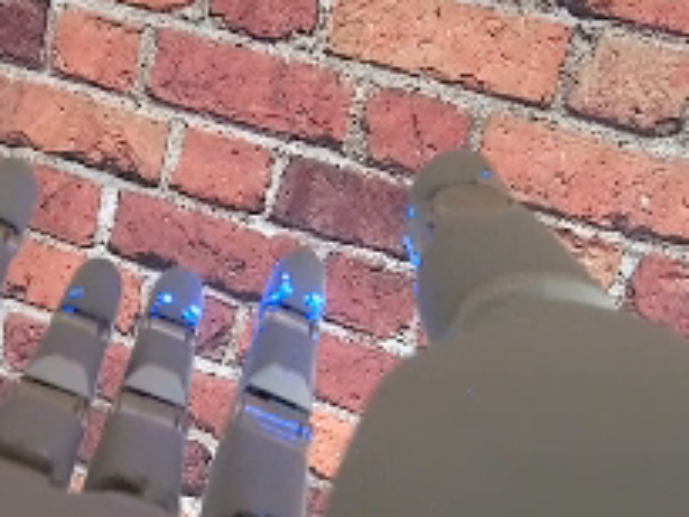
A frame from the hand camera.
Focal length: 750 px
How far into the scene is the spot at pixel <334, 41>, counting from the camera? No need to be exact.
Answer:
63 centimetres
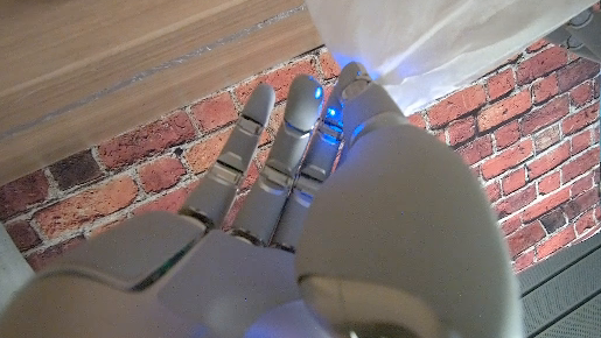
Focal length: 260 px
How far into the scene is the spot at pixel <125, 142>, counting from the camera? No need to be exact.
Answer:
54 centimetres
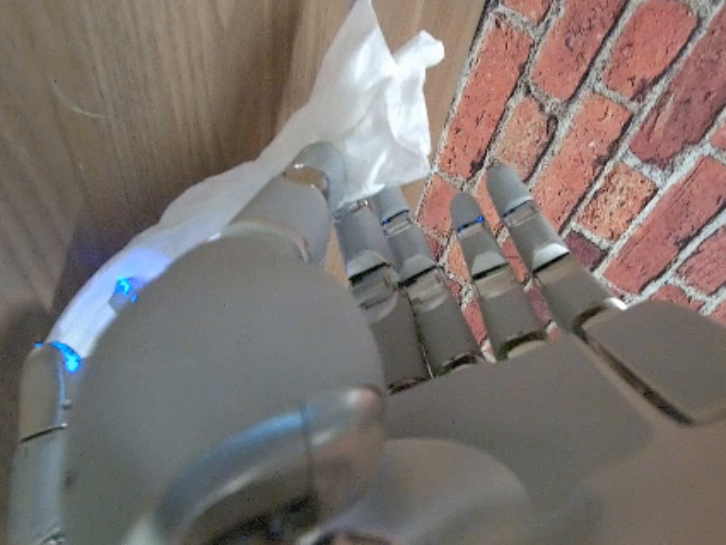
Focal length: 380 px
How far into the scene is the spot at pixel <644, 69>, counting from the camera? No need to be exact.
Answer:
36 centimetres
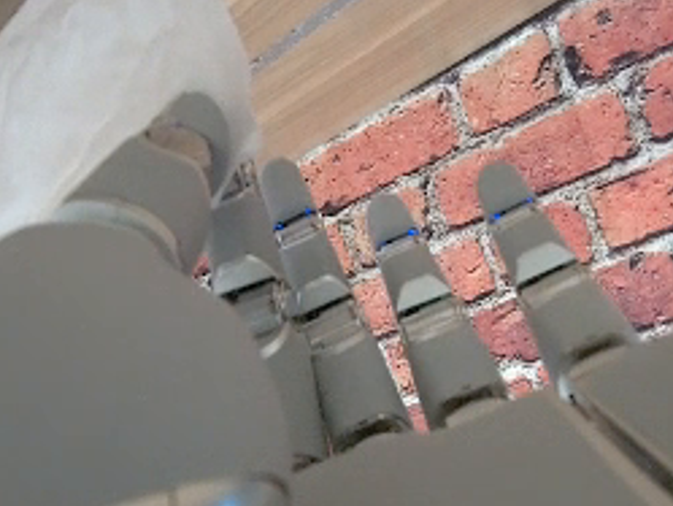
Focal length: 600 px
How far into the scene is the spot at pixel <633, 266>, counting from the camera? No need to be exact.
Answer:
55 centimetres
